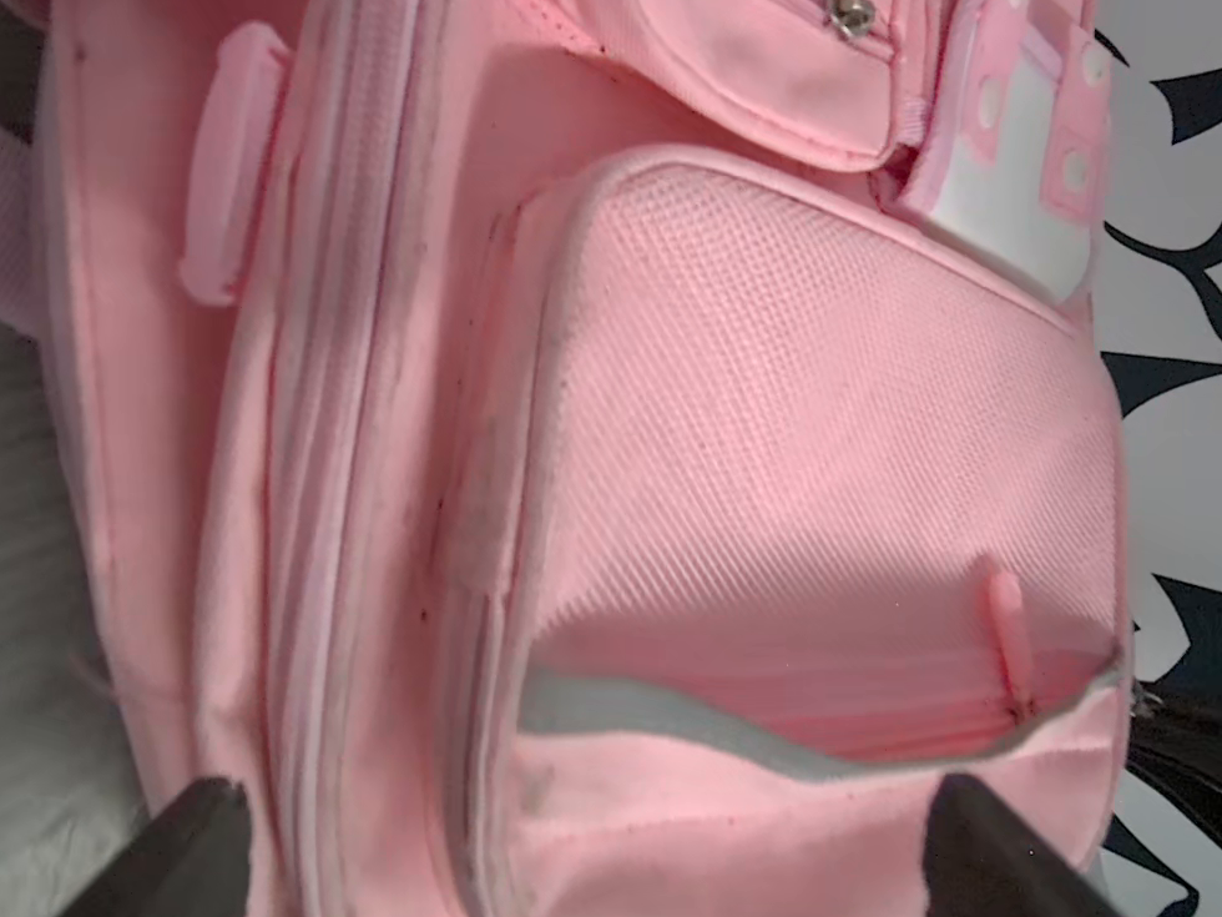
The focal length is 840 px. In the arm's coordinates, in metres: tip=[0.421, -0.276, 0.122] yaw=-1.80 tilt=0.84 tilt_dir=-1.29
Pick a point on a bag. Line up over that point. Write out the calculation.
Bag: at (550, 195)
Where the gripper would land: (374, 714)
Error right in the picture ≈ 0.039 m
Error up in the picture ≈ 0.072 m
Picture right, in the arm's axes = (cos(yaw), sin(yaw)) = (cos(-1.80), sin(-1.80)) = (-0.227, -0.974)
Picture up, in the arm's axes = (-sin(yaw), cos(yaw)) = (0.974, -0.227)
Move = error right × picture right + error up × picture up = 0.039 × (-0.227, -0.974) + 0.072 × (0.974, -0.227) = (0.061, -0.054) m
Goal = tip + move = (0.421, -0.276) + (0.061, -0.054) = (0.482, -0.330) m
Length of the move = √(0.061² + (-0.054)²) = 0.081 m
Lined up to begin with (within 0.02 m)? 0.081 ≥ 0.02, so no
